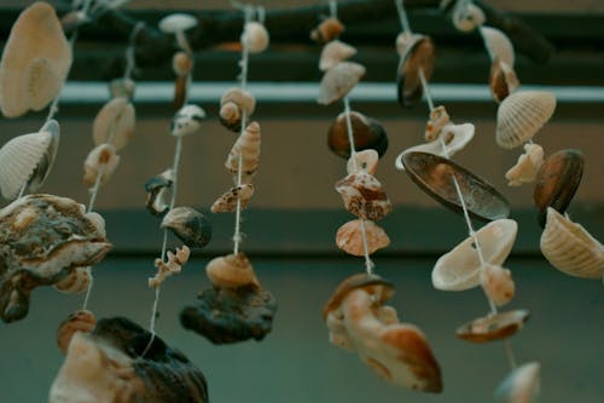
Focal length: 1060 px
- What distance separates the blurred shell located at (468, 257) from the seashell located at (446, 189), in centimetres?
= 4.0
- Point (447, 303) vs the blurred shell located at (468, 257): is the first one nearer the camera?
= No
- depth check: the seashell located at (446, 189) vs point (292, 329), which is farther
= point (292, 329)
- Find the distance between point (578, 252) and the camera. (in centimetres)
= 47.3
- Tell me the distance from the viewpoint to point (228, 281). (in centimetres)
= 45.8
